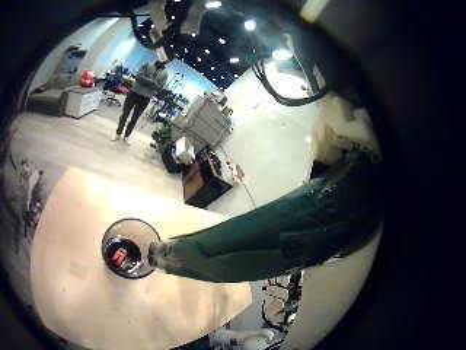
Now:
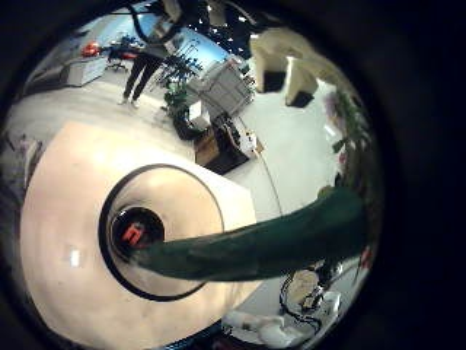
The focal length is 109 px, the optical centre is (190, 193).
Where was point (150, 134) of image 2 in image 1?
[141, 170]
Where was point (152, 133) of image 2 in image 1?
[142, 169]
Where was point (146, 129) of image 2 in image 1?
[137, 165]
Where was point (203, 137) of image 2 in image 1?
[189, 170]
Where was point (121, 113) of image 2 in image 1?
[114, 149]
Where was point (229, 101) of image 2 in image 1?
[210, 133]
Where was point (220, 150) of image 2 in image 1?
[204, 182]
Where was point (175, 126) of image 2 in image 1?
[163, 160]
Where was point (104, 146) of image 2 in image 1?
[99, 191]
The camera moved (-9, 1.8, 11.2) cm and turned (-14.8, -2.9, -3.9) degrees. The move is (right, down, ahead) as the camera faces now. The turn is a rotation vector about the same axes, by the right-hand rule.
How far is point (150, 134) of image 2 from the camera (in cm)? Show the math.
Same point in image 1: (141, 170)
Lens distortion: too large to triangulate
Depth ≈ 137.2 cm
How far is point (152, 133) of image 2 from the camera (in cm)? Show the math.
Same point in image 1: (142, 169)
Lens distortion: too large to triangulate
Depth ≈ 139.6 cm
